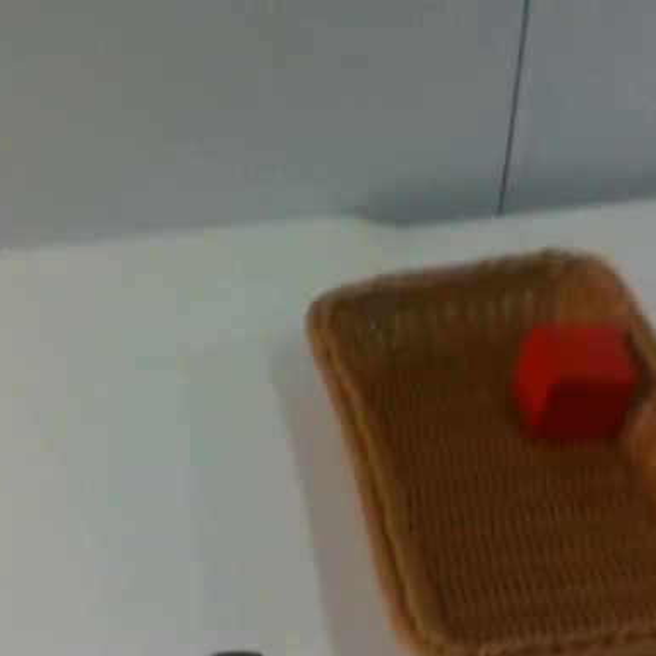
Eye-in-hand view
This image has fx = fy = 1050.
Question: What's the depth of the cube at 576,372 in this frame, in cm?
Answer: 58.7 cm

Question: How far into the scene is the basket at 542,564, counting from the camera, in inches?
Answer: 21.7 in

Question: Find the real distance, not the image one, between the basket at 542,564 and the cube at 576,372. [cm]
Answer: 11.2 cm

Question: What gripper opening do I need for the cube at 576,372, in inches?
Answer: 2.8 in

